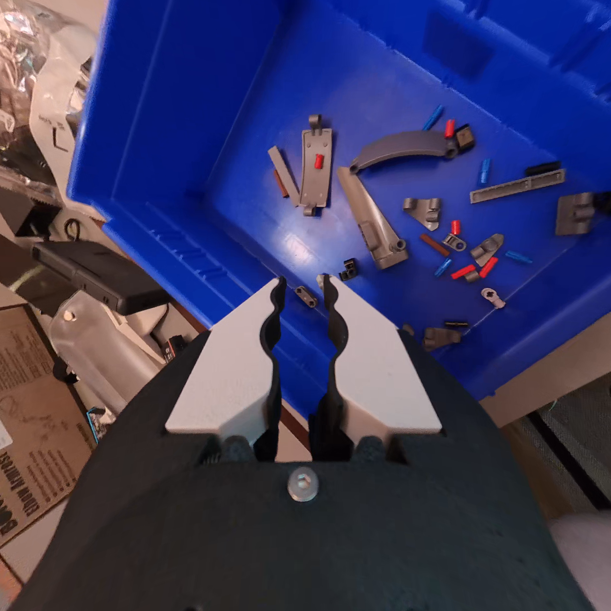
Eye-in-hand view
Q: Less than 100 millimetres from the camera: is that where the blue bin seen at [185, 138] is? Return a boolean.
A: False
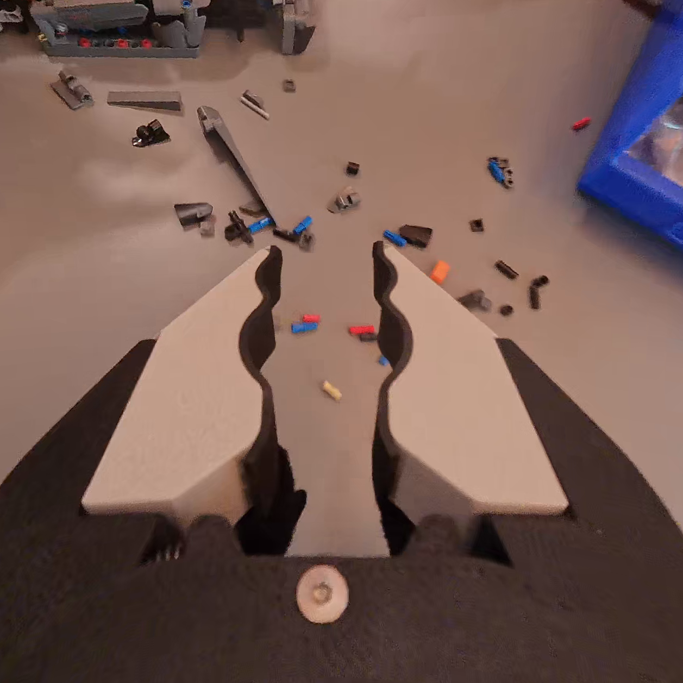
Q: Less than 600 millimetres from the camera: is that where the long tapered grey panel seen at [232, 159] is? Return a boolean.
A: True
